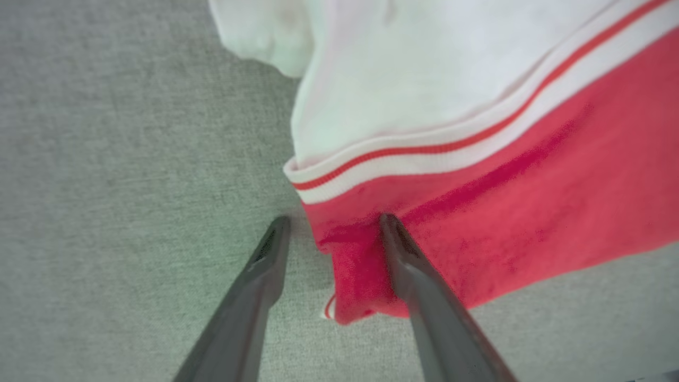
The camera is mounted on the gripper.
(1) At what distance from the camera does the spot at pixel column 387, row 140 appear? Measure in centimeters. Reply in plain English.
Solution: The camera sees the spot at pixel column 387, row 140 at a depth of 7.6 cm.
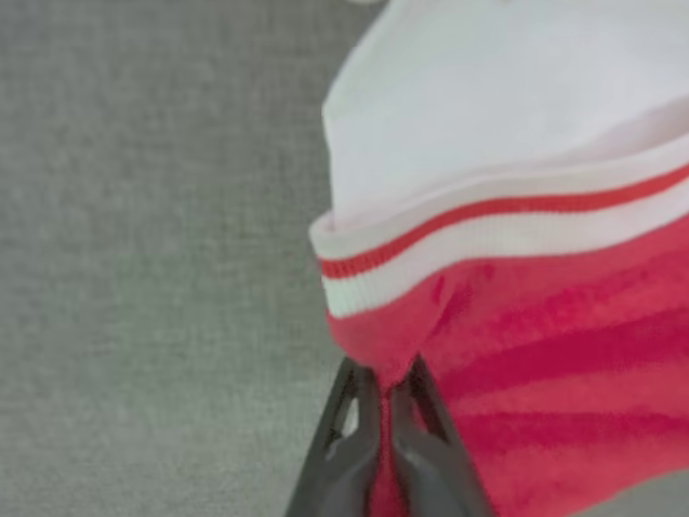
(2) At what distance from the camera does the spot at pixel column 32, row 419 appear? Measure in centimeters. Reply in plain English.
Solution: The camera sees the spot at pixel column 32, row 419 at a depth of 12.9 cm.
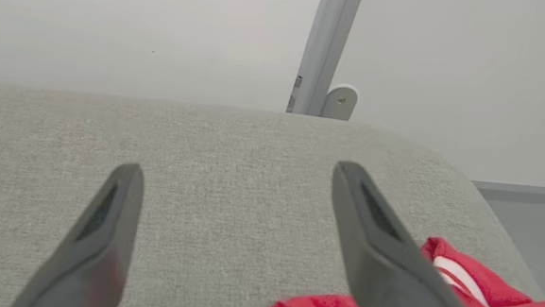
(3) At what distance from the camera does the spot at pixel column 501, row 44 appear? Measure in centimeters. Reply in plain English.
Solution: The camera sees the spot at pixel column 501, row 44 at a depth of 67.8 cm.
